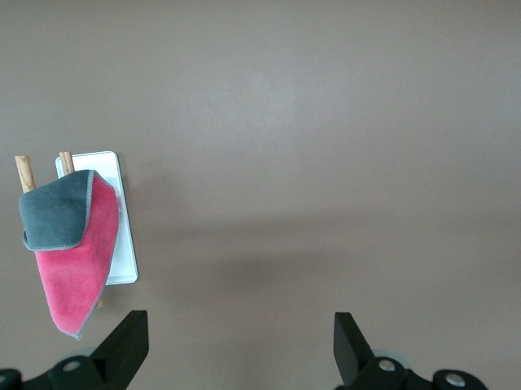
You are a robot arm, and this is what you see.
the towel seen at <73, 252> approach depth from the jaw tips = 28 centimeters
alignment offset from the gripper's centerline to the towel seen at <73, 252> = left 26 centimeters; down 4 centimeters
